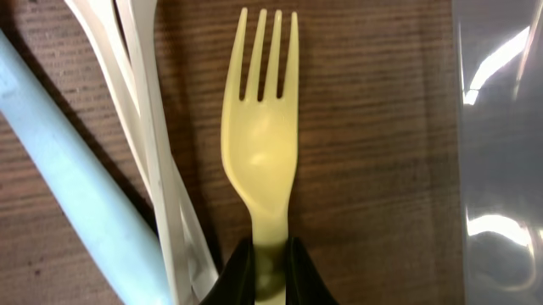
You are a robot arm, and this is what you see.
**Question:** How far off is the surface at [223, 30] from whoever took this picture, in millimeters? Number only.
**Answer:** 84

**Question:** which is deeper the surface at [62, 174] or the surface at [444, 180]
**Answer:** surface at [444, 180]

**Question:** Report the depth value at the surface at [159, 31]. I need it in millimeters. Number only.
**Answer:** 82

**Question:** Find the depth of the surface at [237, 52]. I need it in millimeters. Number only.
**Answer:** 85

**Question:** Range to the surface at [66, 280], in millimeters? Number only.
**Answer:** 96

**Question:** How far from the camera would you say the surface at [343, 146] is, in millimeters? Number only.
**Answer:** 98

